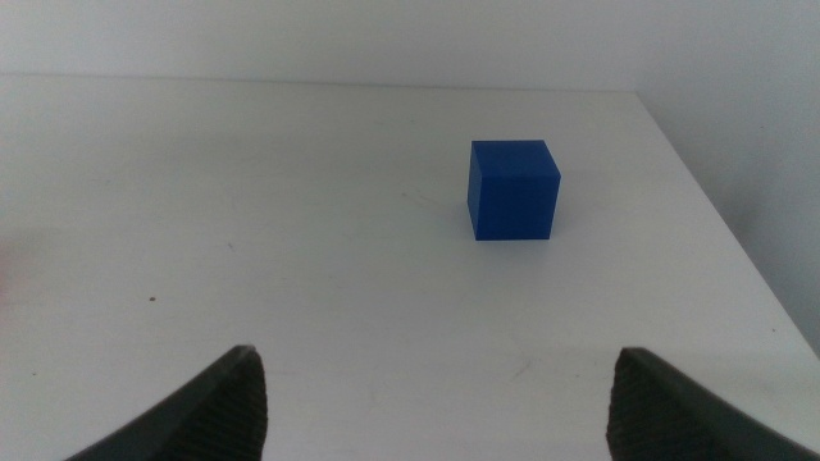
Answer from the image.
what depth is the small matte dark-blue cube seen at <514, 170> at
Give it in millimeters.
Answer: 374 millimeters
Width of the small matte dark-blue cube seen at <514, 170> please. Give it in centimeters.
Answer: 5.9 centimeters
